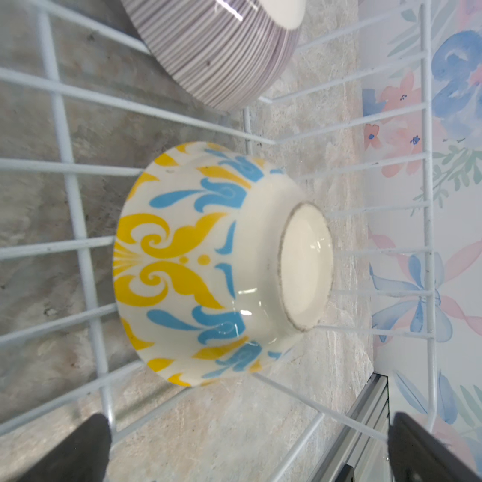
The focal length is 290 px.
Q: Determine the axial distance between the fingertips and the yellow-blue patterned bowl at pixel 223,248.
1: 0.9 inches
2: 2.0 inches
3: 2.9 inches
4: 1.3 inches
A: 4
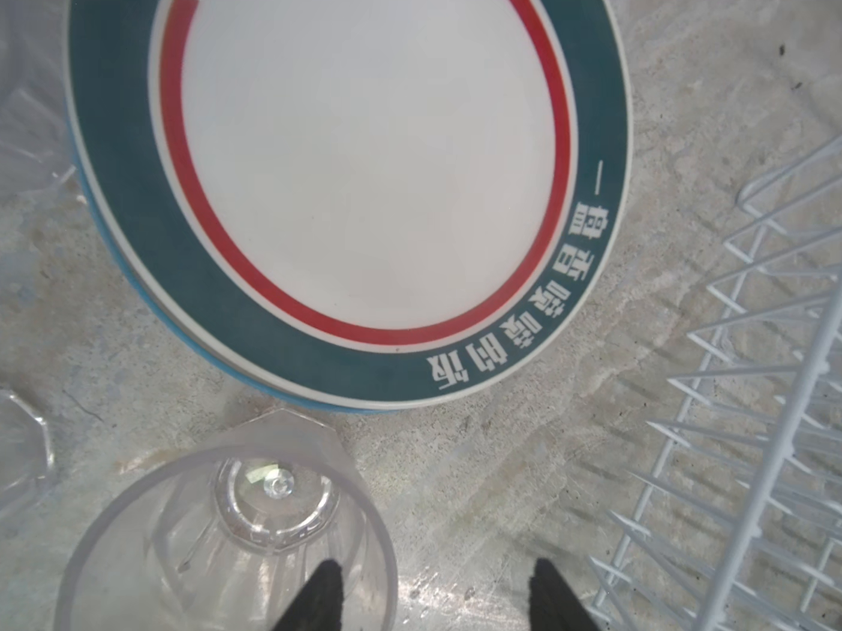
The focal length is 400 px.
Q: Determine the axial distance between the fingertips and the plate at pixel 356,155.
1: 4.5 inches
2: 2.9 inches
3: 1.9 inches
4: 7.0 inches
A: 1
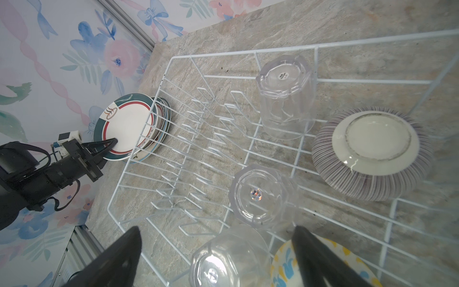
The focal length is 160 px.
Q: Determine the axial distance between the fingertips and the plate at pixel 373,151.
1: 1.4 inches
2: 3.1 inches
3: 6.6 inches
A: 2
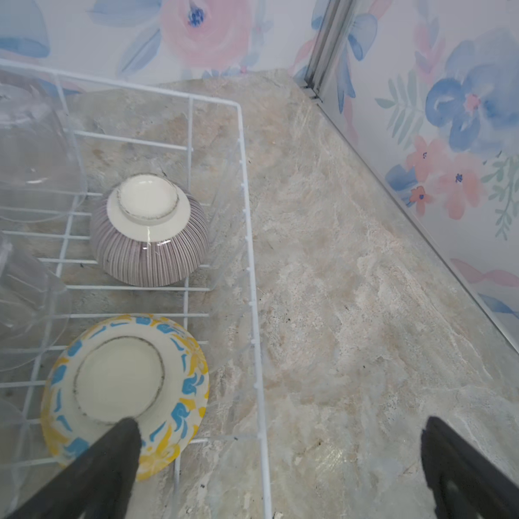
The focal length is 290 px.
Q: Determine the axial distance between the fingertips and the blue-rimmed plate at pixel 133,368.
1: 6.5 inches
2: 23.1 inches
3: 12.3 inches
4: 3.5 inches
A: 4
